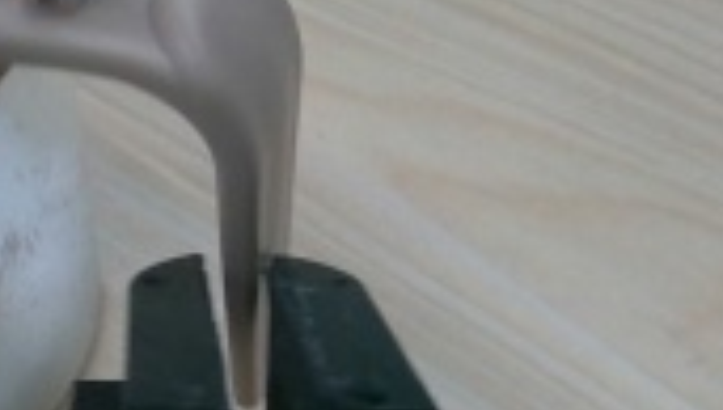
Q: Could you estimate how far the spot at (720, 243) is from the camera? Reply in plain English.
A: The spot at (720, 243) is at a depth of 18.9 centimetres.
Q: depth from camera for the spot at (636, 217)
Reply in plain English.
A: The estimated depth of the spot at (636, 217) from the camera is 19.0 centimetres.
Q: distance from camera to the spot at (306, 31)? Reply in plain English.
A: The z-distance from the camera to the spot at (306, 31) is 20.8 centimetres.
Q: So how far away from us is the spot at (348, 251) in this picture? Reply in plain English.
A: The camera is separated from the spot at (348, 251) by 17.5 centimetres.
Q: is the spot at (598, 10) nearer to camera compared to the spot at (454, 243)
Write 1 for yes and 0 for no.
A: 0
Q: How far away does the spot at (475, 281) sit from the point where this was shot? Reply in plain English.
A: The spot at (475, 281) has a depth from the camera of 17.5 centimetres.
